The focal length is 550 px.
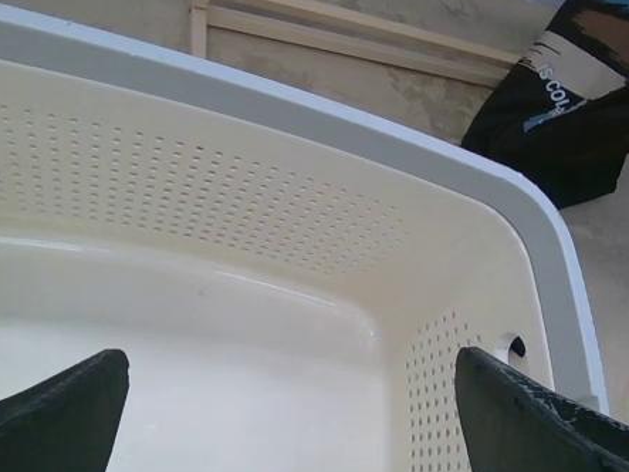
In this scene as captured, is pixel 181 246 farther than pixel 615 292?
No

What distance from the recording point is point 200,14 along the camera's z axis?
490 mm

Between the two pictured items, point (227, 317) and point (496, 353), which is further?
point (227, 317)

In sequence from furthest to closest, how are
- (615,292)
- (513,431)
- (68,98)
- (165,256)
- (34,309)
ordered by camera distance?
(615,292), (165,256), (34,309), (68,98), (513,431)

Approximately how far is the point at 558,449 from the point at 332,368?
0.34 metres

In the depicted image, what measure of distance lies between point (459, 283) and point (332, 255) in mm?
86

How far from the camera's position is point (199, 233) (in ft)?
1.22

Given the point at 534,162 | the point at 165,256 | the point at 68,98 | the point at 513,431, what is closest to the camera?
the point at 513,431

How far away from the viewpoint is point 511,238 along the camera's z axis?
1.000 ft

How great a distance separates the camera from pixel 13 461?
0.294 feet

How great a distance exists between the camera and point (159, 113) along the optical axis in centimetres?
26.6

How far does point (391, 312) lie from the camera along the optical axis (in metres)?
0.41

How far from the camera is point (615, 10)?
0.50 metres

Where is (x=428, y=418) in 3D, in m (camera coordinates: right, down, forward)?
(0.077, 0.124, 0.366)

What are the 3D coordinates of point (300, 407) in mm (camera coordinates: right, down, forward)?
(-10, 124, 394)

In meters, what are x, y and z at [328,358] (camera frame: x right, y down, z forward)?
(0.011, 0.094, 0.416)

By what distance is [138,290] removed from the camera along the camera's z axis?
38.5cm

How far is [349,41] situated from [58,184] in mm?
336

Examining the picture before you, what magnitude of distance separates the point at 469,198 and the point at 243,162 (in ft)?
0.40

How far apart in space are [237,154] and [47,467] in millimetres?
208

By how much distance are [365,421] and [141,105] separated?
274 millimetres

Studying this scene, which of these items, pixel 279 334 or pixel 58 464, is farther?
pixel 279 334

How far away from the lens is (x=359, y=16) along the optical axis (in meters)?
0.54
